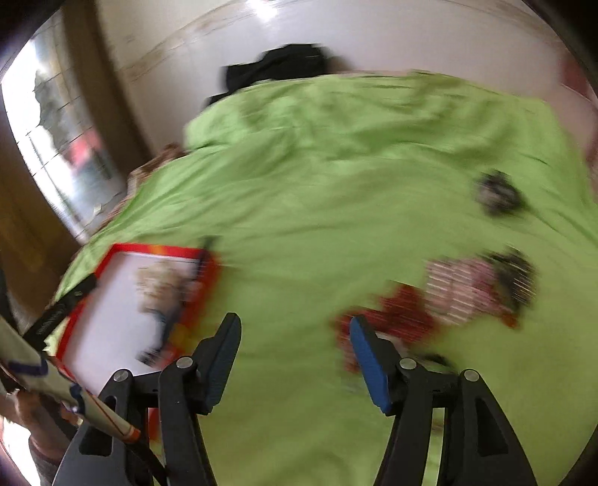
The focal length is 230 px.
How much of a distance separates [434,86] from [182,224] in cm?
59.5

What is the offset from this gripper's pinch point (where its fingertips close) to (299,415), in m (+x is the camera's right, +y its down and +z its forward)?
(0.003, 0.107, 0.045)

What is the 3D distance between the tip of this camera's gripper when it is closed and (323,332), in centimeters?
10.8

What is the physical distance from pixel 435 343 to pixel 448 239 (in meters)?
0.151

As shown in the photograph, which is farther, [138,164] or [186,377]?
[138,164]

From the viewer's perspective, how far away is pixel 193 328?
0.250 m

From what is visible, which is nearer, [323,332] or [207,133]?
[323,332]

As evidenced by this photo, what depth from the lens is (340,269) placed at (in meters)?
0.272

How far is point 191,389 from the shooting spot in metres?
0.065

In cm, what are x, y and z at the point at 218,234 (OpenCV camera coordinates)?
(-12.7, -4.0, 36.5)

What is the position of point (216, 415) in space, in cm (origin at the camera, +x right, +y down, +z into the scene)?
(-7.8, 15.8, 18.0)

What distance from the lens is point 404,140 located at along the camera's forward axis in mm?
373

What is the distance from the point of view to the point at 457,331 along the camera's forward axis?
0.189 metres

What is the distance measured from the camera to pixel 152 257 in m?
0.346

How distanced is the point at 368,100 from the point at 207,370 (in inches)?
19.96

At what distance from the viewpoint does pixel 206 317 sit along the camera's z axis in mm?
263

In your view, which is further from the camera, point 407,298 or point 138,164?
point 138,164

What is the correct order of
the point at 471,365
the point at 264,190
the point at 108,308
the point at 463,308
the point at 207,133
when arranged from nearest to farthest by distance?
1. the point at 471,365
2. the point at 463,308
3. the point at 108,308
4. the point at 264,190
5. the point at 207,133

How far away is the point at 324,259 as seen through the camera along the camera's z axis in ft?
0.942

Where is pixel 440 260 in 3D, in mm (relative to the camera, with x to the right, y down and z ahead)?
(170, 3, 229)

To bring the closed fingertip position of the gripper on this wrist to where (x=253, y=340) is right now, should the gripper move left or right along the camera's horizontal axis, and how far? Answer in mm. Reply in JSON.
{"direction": "left", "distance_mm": 46}

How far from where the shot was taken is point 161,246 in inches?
12.84

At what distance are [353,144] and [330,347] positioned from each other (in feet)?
1.285

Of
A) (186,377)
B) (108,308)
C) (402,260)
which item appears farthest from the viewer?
(108,308)

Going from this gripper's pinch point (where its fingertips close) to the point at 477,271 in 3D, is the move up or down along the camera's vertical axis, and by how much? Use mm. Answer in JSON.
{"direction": "up", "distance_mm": 20}

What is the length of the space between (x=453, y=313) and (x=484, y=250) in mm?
127

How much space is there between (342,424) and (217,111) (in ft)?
2.270
